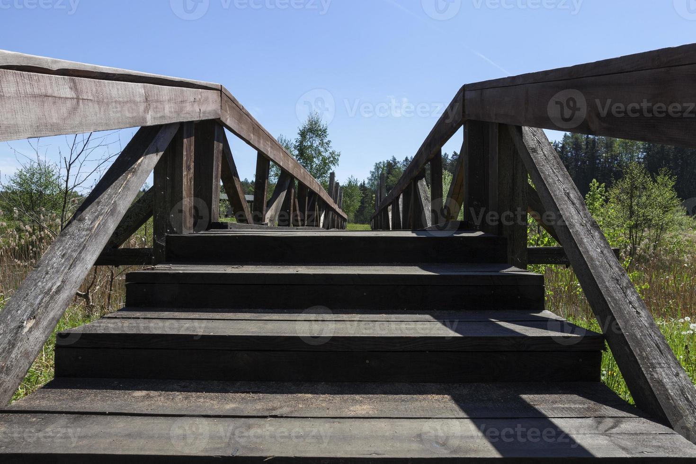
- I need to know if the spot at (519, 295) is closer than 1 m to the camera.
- no
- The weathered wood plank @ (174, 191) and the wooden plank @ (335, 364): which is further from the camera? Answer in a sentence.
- For the weathered wood plank @ (174, 191) versus the wooden plank @ (335, 364), the deeper object is the weathered wood plank.
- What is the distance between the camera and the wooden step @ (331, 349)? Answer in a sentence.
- From the lens, the wooden step @ (331, 349) is about 1.84 m away.
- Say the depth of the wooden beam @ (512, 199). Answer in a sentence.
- Measured from the camera, the wooden beam @ (512, 199) is 2.61 m away.
